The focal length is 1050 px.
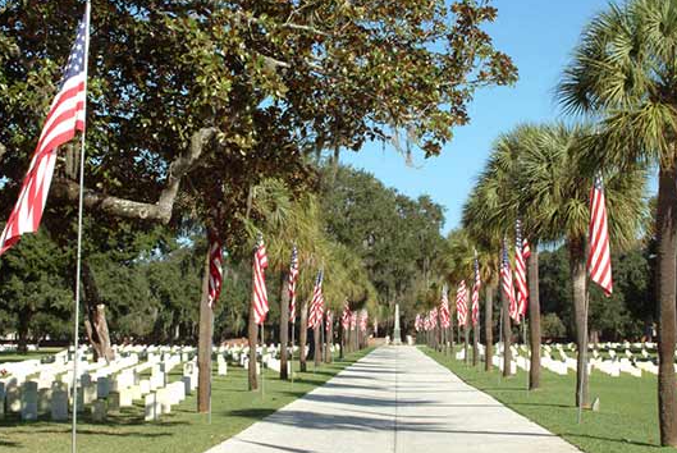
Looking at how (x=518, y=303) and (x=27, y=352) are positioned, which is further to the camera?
(x=27, y=352)

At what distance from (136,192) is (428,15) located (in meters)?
6.01

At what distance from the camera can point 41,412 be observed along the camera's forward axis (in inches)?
920

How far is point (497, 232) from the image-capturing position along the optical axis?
33599 millimetres

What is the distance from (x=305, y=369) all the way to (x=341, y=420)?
27.5 meters

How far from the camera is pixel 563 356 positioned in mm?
65450

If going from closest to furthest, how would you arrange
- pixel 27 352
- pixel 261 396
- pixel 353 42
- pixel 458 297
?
pixel 353 42 < pixel 261 396 < pixel 458 297 < pixel 27 352

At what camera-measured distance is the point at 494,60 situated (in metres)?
15.9

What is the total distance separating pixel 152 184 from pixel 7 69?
3071 mm

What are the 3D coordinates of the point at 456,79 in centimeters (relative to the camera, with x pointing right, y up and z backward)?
(181, 225, -1616)

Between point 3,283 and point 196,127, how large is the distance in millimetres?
57902

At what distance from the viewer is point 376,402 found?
28.1 meters

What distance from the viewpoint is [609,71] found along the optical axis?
635 inches

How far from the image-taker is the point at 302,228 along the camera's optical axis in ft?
113

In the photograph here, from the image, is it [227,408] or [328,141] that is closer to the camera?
[328,141]

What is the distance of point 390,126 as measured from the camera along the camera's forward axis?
1589 centimetres

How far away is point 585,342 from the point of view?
79.3 feet

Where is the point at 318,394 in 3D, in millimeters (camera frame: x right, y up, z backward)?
(-606, -4989, -31141)

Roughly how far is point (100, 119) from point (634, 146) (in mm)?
8126

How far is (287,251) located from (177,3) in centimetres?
2348

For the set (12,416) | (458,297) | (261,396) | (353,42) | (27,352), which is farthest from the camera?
(27,352)

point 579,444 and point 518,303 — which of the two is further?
point 518,303

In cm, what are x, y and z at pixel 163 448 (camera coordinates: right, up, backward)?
(-263, -333, -1583)
